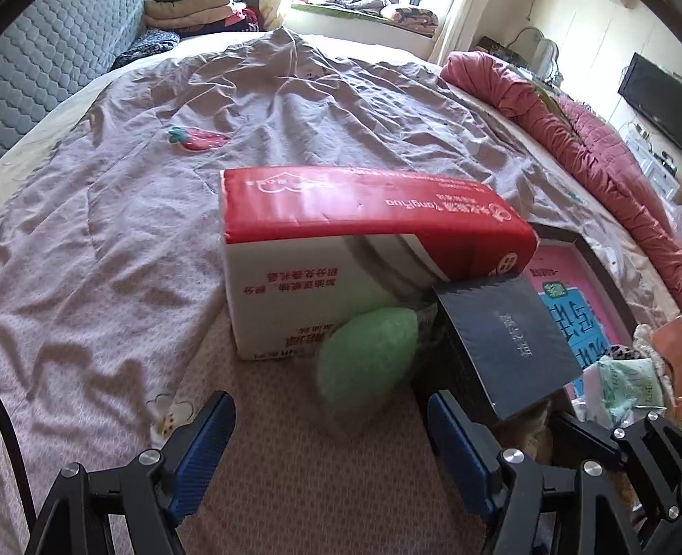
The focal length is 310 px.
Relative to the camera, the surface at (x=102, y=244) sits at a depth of 17.6 centimeters.
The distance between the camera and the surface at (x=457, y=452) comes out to 8.0 centimeters.
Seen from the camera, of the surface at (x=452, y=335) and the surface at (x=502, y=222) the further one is the surface at (x=502, y=222).
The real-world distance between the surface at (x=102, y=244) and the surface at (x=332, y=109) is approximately 34.2 centimeters.
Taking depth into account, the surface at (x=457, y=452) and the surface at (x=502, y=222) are 12.9 centimeters apart.
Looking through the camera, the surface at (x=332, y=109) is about 38.9 centimeters away.
